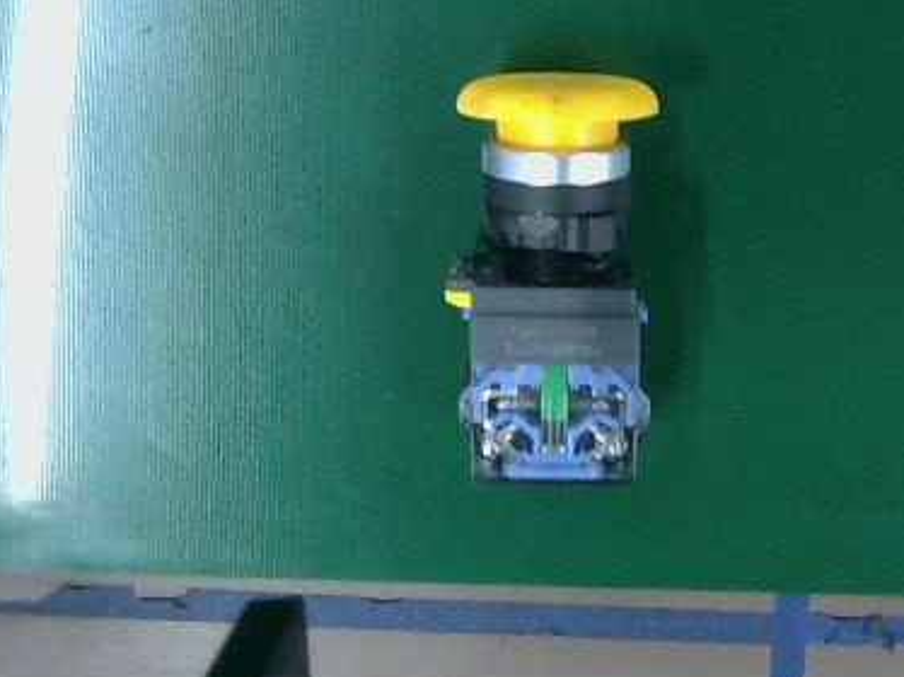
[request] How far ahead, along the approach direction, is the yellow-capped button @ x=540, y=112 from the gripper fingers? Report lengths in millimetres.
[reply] 61
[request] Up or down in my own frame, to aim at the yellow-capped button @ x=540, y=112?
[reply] up
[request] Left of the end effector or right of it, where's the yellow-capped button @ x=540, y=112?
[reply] left
